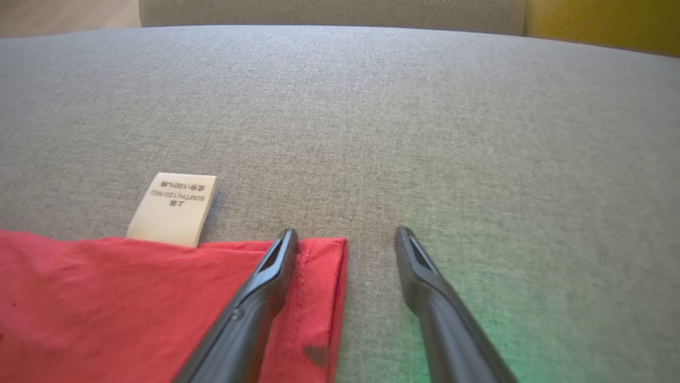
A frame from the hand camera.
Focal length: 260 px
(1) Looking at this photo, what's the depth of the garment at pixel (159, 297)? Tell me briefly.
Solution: 9.3 cm or so.
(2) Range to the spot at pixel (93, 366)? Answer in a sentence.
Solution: I'd estimate 8.3 cm.
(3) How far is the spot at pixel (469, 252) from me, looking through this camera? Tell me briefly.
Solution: Around 9.8 cm.
